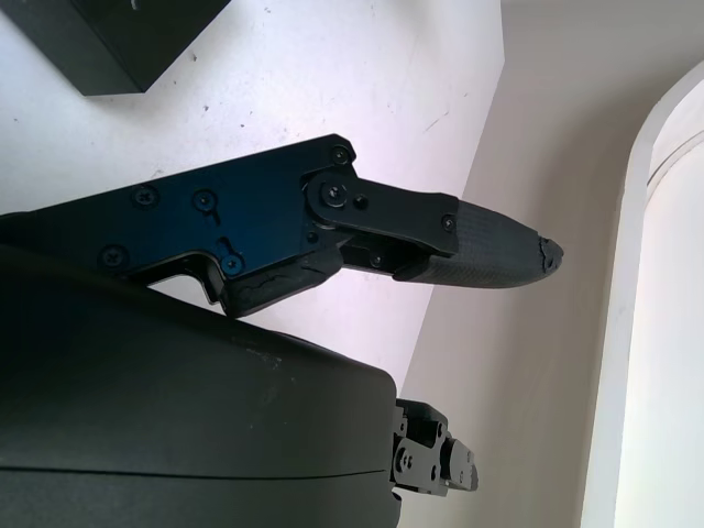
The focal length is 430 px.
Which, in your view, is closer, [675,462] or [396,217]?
[396,217]

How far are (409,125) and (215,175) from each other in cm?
50.7

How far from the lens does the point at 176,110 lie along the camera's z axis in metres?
0.233

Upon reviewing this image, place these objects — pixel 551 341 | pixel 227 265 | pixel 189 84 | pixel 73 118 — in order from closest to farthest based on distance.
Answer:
pixel 227 265 → pixel 73 118 → pixel 189 84 → pixel 551 341

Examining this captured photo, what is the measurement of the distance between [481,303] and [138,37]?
83.9 centimetres

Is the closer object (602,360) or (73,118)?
(73,118)

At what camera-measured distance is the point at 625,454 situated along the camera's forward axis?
72.0cm

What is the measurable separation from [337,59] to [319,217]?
33.3cm

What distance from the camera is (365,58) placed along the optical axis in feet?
1.373

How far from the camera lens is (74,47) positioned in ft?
0.534

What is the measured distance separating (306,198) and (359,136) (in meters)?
0.370

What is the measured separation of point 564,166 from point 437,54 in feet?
1.636

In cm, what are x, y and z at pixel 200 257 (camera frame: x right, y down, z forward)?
(-2.9, -0.1, 7.8)

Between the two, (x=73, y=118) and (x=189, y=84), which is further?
(x=189, y=84)

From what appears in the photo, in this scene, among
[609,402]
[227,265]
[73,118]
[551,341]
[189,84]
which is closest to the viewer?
[227,265]

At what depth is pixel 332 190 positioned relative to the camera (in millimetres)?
88

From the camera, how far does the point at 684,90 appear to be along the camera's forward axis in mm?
745

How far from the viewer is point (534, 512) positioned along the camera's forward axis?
0.759m

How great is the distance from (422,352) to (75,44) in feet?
2.727

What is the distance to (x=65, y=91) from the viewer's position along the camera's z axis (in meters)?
0.181

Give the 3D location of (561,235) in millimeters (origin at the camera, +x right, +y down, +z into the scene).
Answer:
(421, -61, 907)

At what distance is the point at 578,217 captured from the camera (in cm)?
90.5

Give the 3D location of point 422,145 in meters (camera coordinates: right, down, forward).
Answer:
(0.087, -0.169, 0.614)
